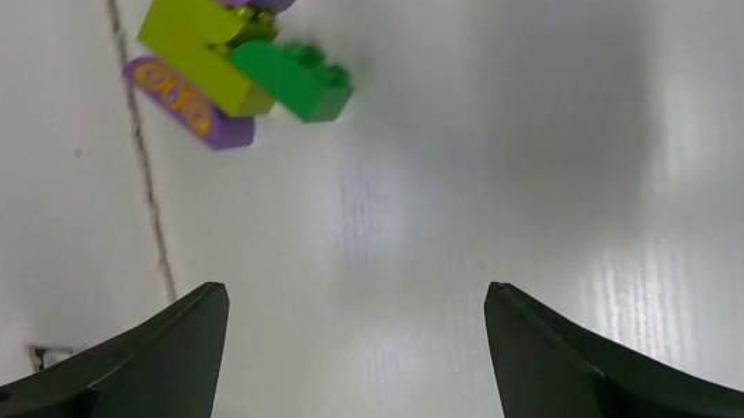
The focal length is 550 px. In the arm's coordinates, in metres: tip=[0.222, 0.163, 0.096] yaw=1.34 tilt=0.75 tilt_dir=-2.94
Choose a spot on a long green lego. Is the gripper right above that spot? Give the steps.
Long green lego: at (292, 73)
Going straight down, the gripper lands at: (445, 223)
Error right in the picture ≈ -0.060 m
Error up in the picture ≈ 0.067 m
Picture right, in the arm's axes = (cos(yaw), sin(yaw)) = (cos(1.34), sin(1.34)) = (0.229, 0.973)
Picture up, in the arm's axes = (-sin(yaw), cos(yaw)) = (-0.973, 0.229)
Move = error right · picture right + error up · picture up = -0.060 · (0.229, 0.973) + 0.067 · (-0.973, 0.229) = (-0.079, -0.043) m
New position = tip + move = (0.222, 0.163) + (-0.079, -0.043) = (0.143, 0.120) m
Length of the move = √((-0.079)² + (-0.043)²) = 0.090 m
Lined up (within 0.02 m)? 0.090 ≥ 0.02, so no
